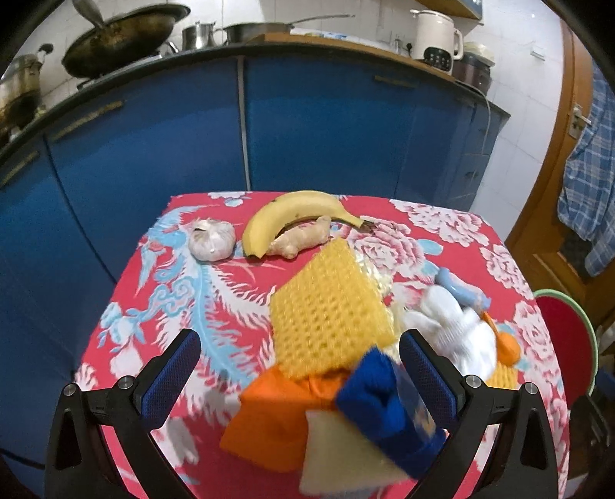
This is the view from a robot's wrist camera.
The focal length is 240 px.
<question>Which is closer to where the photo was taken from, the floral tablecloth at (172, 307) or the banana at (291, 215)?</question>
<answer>The floral tablecloth.</answer>
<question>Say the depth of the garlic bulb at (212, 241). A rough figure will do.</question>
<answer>Around 23cm.</answer>
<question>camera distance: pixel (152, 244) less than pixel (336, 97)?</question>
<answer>Yes.</answer>
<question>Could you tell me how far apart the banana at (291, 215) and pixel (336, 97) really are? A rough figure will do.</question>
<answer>Around 33cm.</answer>
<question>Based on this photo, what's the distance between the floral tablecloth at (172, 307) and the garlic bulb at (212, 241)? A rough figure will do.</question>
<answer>Around 8cm.</answer>
